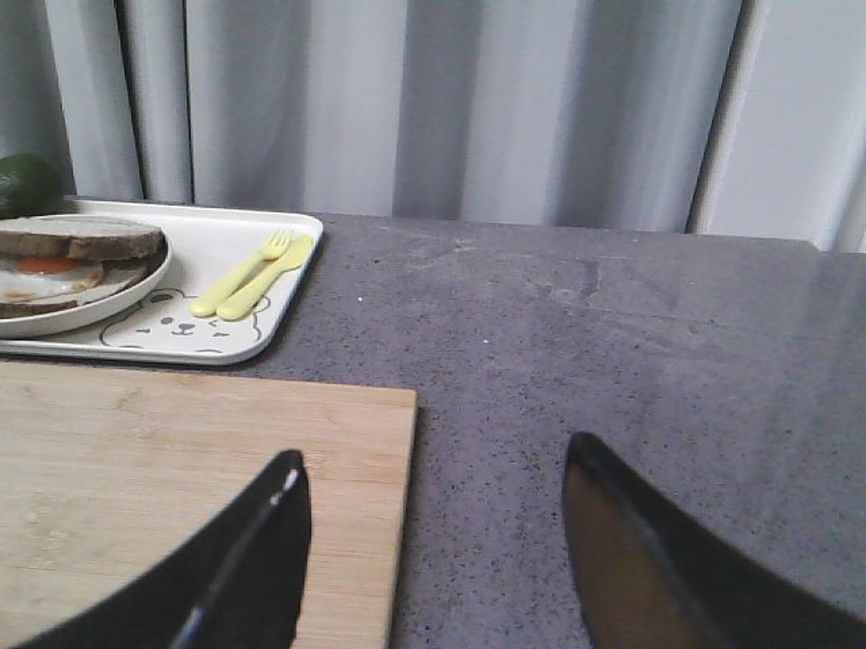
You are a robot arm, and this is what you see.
If a crop mistakenly cut the part of the round white plate at (61, 321) out of the photo, which half was removed, left or right?
left
If this photo were rotated 90 degrees clockwise, would the round white plate at (61, 321) end up nearer the top or bottom?
top
